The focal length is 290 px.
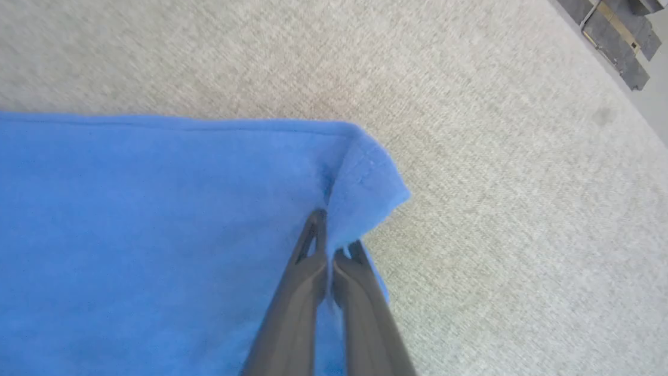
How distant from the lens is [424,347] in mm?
135

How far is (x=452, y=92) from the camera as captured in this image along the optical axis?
13.4 centimetres

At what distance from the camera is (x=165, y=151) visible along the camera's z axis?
0.102 metres

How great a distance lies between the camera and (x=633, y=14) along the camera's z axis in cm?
54.9

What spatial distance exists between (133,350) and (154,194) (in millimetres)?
57

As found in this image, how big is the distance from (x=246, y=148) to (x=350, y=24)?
69 millimetres

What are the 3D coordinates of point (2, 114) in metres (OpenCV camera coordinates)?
(-0.117, -0.026, 0.092)

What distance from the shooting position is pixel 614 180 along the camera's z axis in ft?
0.510

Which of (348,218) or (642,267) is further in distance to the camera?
(642,267)

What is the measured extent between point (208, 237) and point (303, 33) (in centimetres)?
9.0

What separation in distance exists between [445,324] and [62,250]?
0.157m

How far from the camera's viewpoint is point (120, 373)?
9.8 cm

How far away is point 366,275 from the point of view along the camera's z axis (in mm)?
76

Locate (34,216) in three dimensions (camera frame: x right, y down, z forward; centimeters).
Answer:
(-10.4, 1.0, 9.2)

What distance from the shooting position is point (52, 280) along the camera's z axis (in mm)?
93

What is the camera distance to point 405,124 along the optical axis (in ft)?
0.425

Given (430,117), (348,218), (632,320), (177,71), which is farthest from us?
(632,320)

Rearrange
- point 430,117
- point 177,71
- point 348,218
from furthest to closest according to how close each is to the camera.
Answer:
point 430,117 → point 177,71 → point 348,218

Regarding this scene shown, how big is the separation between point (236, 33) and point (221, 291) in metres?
0.101

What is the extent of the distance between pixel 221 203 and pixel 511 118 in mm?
135

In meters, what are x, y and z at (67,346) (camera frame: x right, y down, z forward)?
(-0.094, 0.056, 0.094)

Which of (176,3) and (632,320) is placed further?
(632,320)

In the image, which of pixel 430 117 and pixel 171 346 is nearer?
pixel 171 346
